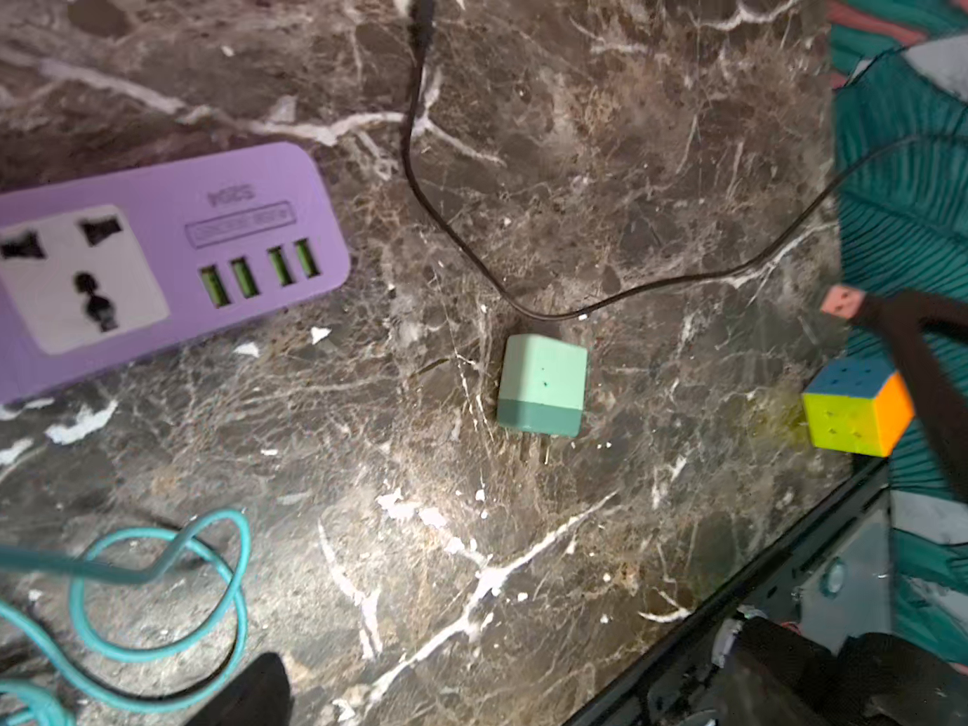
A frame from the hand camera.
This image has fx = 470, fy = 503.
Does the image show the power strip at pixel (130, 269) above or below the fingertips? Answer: above
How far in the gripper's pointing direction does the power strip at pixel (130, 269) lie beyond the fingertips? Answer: 3.4 in
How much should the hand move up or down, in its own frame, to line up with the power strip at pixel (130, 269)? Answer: 2.3 in up
